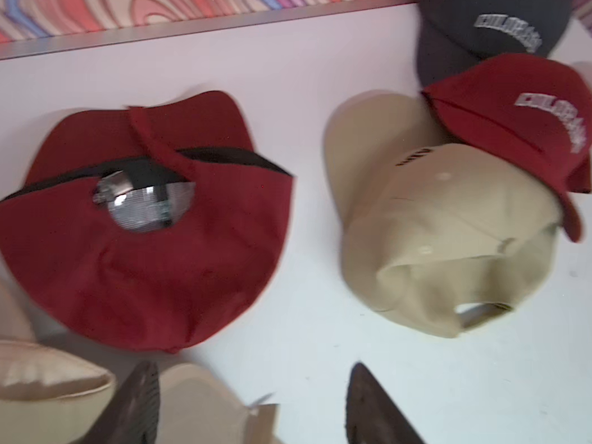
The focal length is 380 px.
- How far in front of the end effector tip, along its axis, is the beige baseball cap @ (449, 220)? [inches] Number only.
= 7.2
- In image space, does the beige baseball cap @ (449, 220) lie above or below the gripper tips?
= Above
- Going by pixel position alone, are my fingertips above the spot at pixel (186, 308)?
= No
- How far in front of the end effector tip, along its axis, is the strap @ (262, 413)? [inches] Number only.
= 4.7
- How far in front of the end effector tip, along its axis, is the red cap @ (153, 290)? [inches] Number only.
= 6.2
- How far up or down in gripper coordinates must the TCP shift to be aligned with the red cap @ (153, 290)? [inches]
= down 4.6
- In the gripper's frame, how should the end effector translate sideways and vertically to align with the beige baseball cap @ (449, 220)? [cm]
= right 15.7, down 7.6
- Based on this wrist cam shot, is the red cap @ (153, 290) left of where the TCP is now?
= Yes
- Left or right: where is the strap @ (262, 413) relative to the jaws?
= right
